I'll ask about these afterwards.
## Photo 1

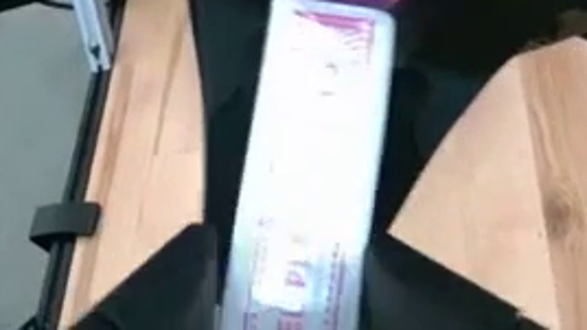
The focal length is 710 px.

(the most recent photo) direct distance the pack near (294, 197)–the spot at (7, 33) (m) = 2.255
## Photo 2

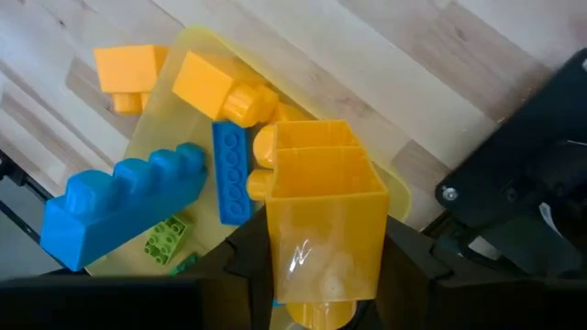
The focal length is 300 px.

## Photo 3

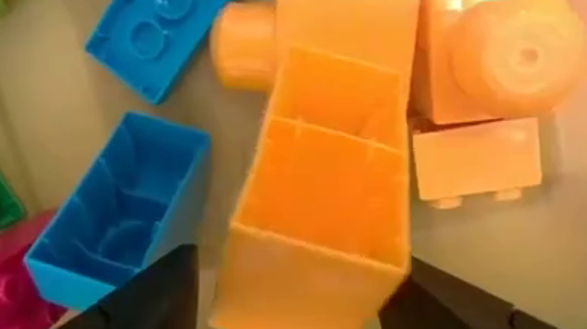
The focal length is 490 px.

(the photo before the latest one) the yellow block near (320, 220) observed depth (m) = 0.079
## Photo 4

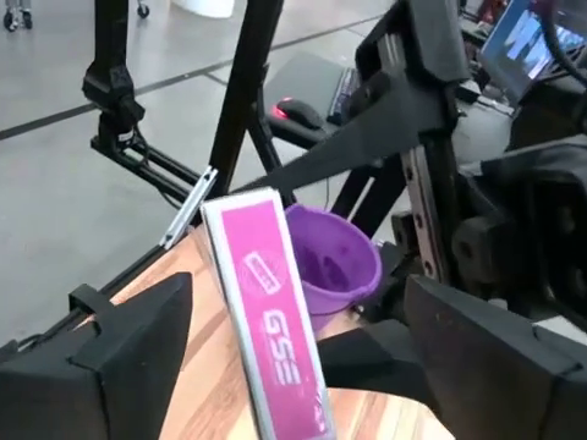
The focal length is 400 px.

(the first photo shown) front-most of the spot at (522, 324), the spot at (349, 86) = spot at (522, 324)
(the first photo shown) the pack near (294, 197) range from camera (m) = 0.102
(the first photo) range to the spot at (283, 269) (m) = 0.099
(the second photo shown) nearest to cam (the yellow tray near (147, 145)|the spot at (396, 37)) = spot at (396, 37)
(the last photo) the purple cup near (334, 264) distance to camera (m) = 0.625
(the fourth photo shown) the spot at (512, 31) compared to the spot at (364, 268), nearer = spot at (364, 268)
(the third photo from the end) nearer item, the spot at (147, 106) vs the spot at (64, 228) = spot at (64, 228)
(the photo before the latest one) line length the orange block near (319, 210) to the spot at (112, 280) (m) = 0.063
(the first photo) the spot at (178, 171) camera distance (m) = 0.522
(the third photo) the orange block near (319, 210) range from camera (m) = 0.100
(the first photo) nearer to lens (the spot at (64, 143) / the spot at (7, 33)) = spot at (64, 143)
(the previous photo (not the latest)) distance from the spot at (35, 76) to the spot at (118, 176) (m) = 0.065
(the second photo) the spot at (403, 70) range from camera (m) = 0.219
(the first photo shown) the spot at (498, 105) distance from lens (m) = 0.462
